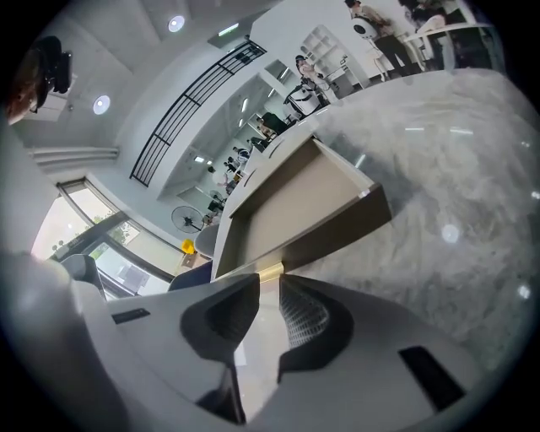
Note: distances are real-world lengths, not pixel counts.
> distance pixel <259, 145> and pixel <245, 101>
The distance is about 3.01 meters.
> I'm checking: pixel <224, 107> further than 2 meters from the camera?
yes
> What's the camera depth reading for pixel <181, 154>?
I'd estimate 2.99 meters.
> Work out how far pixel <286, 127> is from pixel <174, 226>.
It's about 4.04 meters.
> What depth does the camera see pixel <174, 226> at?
Somewhere near 2.90 meters.
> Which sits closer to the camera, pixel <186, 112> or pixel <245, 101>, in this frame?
That's pixel <186, 112>.
